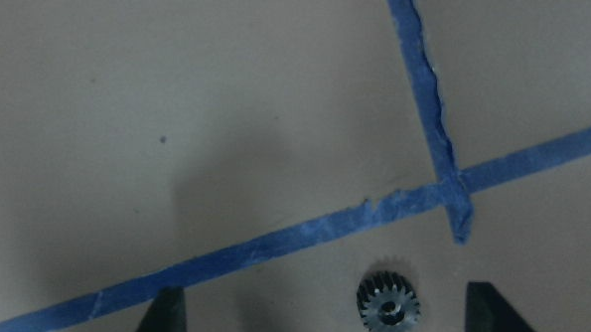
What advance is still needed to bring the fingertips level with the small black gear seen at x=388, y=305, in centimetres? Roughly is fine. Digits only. 1
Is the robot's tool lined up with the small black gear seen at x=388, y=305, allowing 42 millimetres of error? yep
